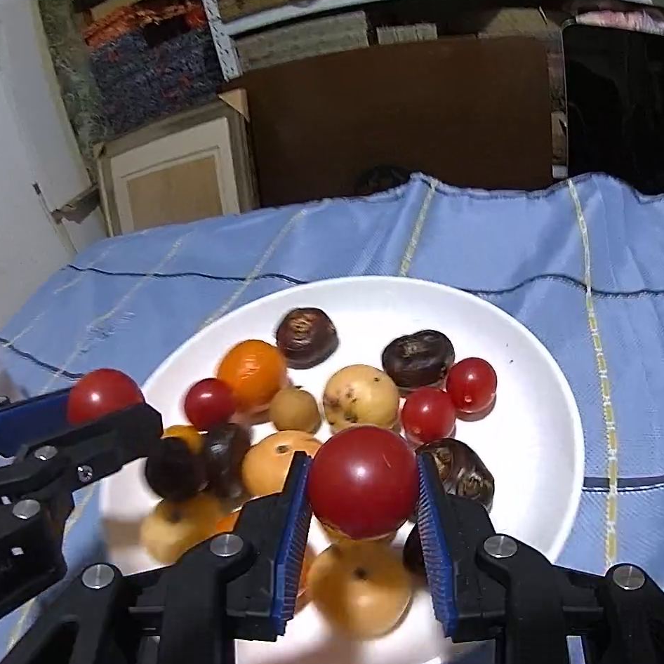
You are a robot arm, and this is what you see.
Between the red tomato @ (363, 474) and the white plate, the object deeper in the scene is the white plate.
The vector from the white plate @ (531, 442) to the red tomato @ (363, 474) has a length of 0.13 m.
For the red tomato @ (363, 474), the width is 0.03 m.
